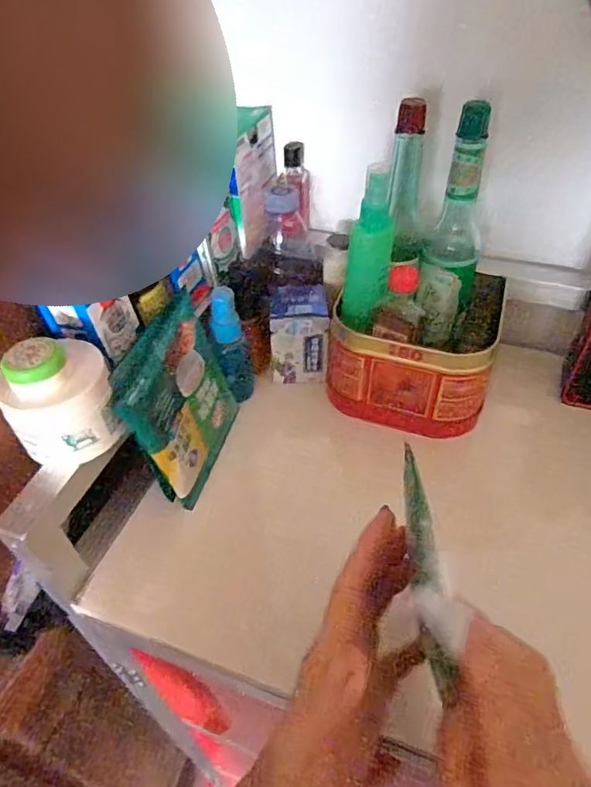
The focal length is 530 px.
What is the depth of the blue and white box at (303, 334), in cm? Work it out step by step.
Edge pixels: (298, 286), (300, 383)
Physical size: about 9.5 cm
Size in the image = sqrt((300 - 298)^2 + (383 - 286)^2) = 97 px
Depth = focal length * physical size / size in the image = 530 * 9.5 / 97 = 51.9 cm
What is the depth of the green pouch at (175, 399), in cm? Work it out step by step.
Edge pixels: (180, 291), (191, 509)
Physical size: about 17.5 cm
Size in the image = sqrt((191 - 180)^2 + (509 - 291)^2) = 218 px
Depth = focal length * physical size / size in the image = 530 * 17.5 / 218 = 42.5 cm
